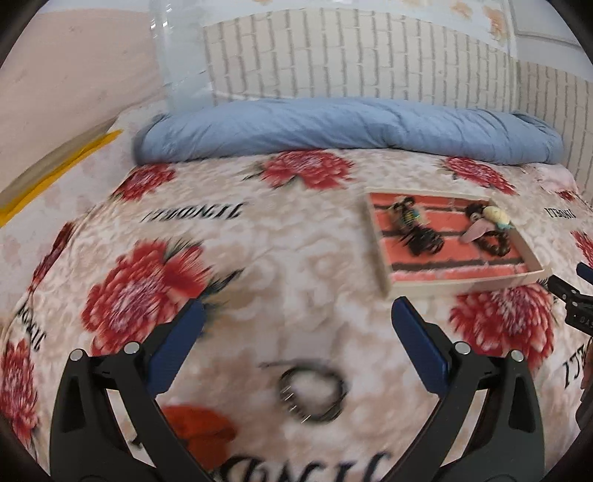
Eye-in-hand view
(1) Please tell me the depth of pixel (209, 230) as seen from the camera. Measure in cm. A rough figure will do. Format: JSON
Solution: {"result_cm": 41}
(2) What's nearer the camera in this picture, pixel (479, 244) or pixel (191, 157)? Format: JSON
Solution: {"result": "pixel (479, 244)"}
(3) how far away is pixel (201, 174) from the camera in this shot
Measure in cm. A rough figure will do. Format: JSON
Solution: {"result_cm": 64}
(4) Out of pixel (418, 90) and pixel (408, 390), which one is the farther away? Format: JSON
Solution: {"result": "pixel (418, 90)"}
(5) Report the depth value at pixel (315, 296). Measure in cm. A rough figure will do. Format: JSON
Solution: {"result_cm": 28}
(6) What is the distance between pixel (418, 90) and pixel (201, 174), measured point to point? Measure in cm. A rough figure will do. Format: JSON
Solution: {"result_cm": 109}
